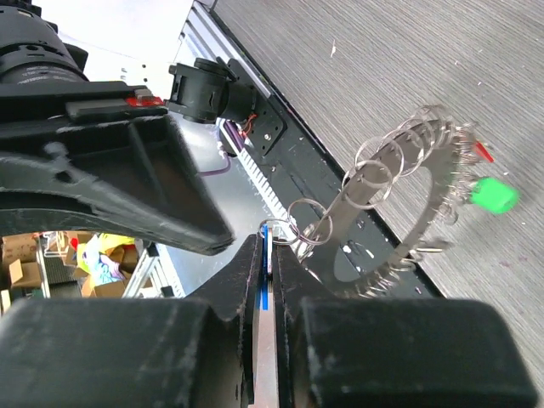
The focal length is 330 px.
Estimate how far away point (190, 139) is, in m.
0.716
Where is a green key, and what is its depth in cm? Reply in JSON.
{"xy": [494, 195], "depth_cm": 29.5}
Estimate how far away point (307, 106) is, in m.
0.490
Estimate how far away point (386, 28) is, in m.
0.401
